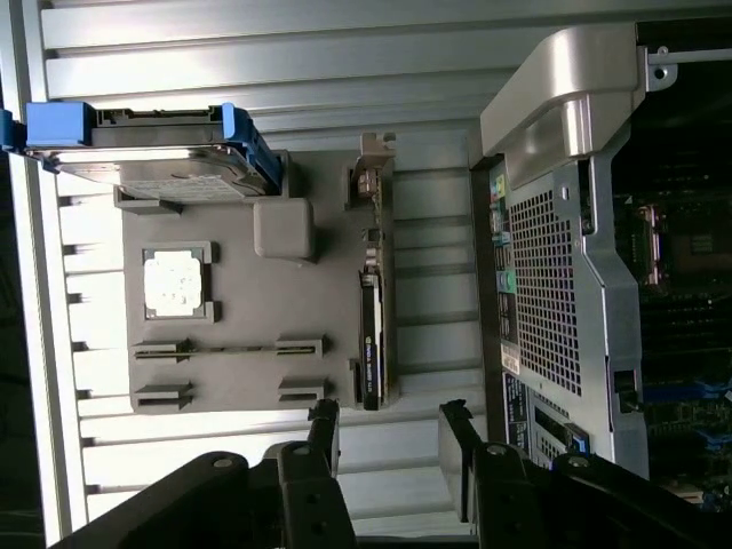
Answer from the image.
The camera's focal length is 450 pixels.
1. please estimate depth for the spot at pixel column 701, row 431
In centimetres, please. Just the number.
35.9
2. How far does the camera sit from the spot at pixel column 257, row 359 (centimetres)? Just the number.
36.4
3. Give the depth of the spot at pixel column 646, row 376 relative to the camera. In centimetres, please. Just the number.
35.6
